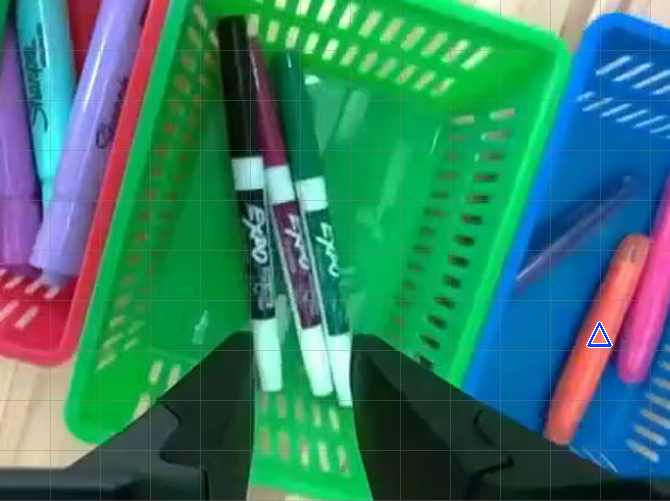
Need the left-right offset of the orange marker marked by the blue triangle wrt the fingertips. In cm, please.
Right 12.1 cm
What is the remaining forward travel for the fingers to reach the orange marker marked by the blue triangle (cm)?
9.4 cm
